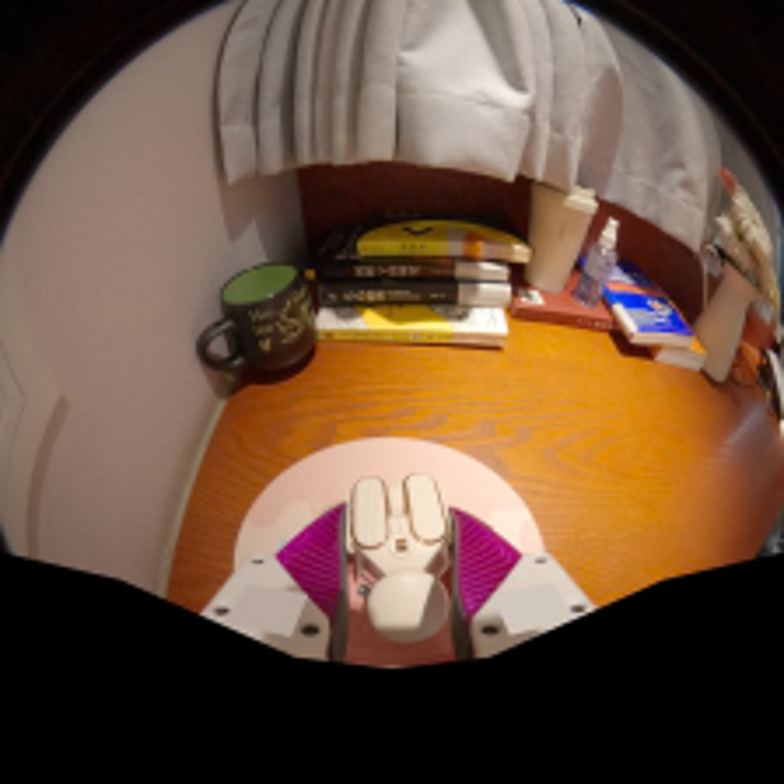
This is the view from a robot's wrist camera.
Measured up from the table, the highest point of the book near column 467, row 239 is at 0.095 m.
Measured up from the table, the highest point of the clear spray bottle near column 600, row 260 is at 0.147 m.
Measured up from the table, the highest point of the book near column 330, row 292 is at 0.054 m.
